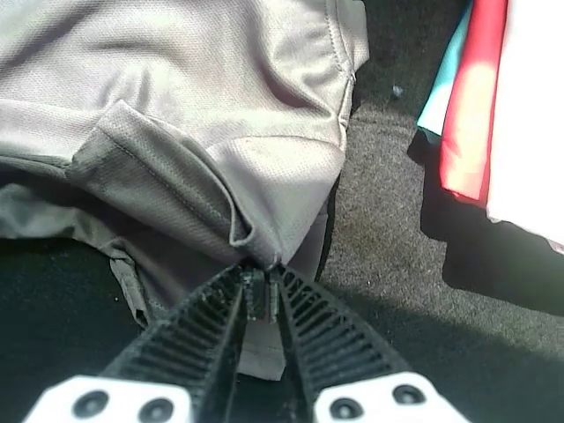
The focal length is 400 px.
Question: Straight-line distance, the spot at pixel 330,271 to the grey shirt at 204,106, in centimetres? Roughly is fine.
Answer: I'd say 13 cm.

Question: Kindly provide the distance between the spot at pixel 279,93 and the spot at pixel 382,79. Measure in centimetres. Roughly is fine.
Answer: Close to 10 cm.

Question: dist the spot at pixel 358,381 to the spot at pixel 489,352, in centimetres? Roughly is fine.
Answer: roughly 23 cm

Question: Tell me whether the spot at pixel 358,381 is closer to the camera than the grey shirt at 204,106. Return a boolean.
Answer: true

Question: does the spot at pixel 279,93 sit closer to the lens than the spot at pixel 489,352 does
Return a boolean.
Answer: true

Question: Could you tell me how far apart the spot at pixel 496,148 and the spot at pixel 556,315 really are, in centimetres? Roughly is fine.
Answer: Roughly 14 cm.

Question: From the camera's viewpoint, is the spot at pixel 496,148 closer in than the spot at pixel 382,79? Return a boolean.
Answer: true

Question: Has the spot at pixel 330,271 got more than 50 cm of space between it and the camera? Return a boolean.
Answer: false

